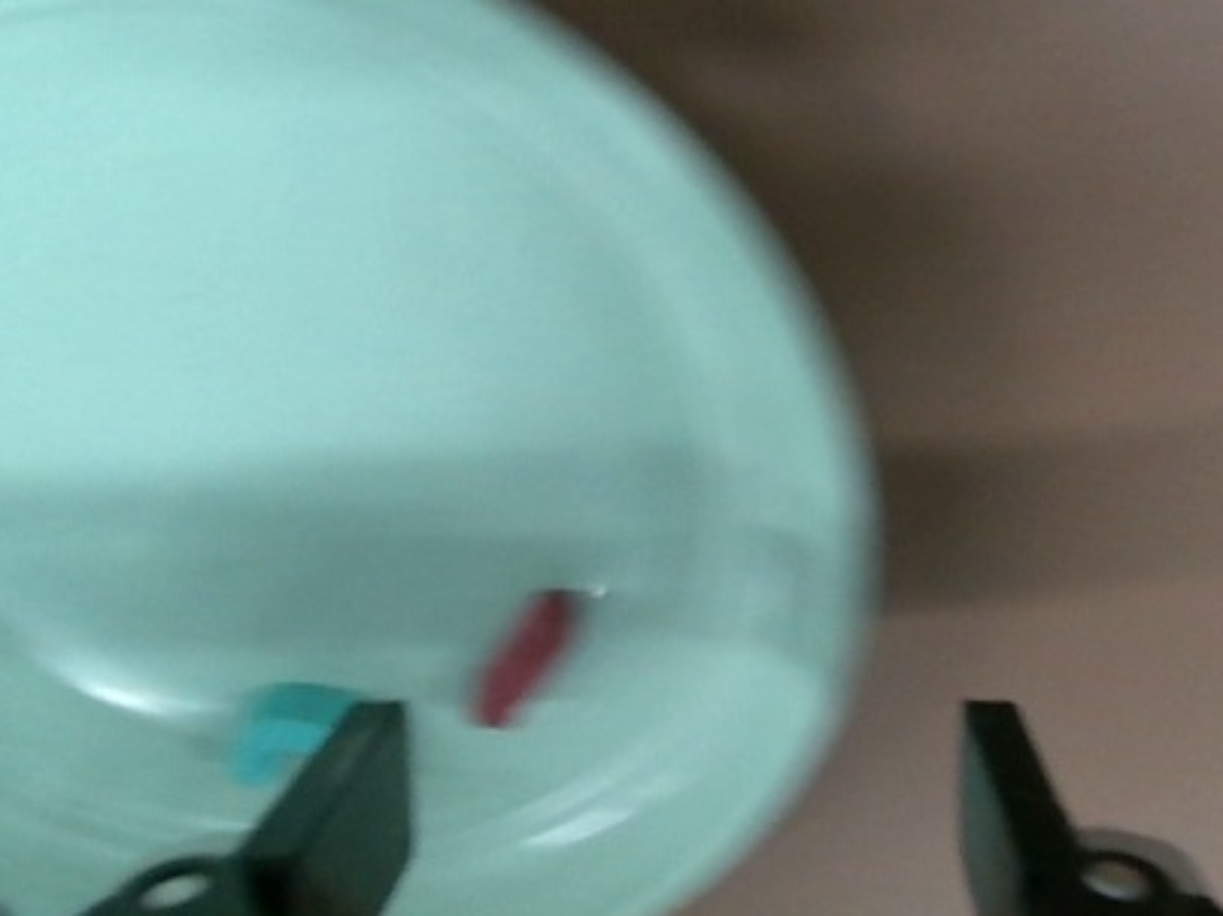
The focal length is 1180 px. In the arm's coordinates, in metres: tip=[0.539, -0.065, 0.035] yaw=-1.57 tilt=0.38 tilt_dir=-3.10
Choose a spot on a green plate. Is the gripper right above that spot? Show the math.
Green plate: pixel (268, 316)
Where the gripper would land: (691, 593)
Offset right in the picture ≈ -0.061 m
Offset up in the picture ≈ 0.050 m
Picture right, in the arm's axes = (cos(yaw), sin(yaw)) = (cos(-1.57), sin(-1.57)) = (0.001, -1.000)
Picture up, in the arm's axes = (-sin(yaw), cos(yaw)) = (1.000, 0.001)
Move = offset right × picture right + offset up × picture up = -0.061 × (0.001, -1.000) + 0.050 × (1.000, 0.001) = (0.050, 0.061) m
New position = tip + move = (0.539, -0.065) + (0.050, 0.061) = (0.589, -0.004) m
Length of the move = √(0.050² + 0.061²) = 0.079 m
Lined up (within 0.02 m)? 0.079 ≥ 0.02, so no
